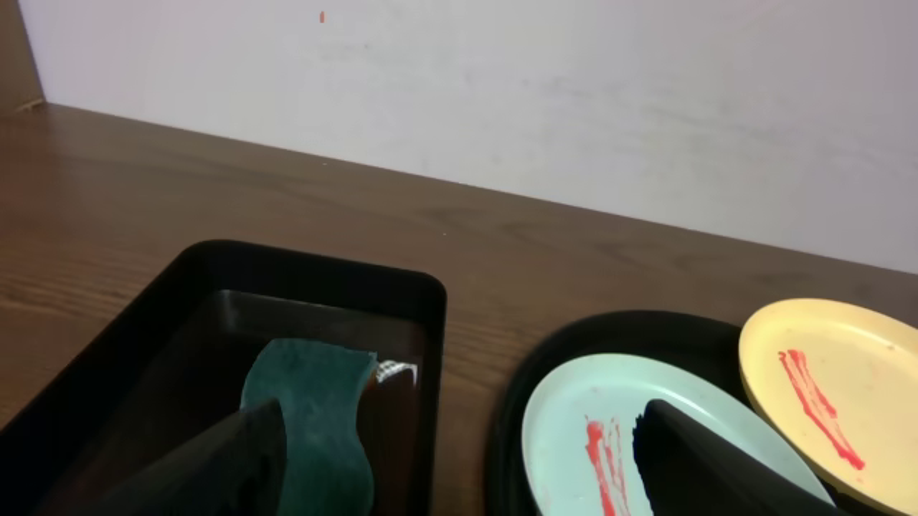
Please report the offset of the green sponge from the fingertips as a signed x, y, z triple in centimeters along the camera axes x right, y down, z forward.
-8.6, 3.1, 16.9
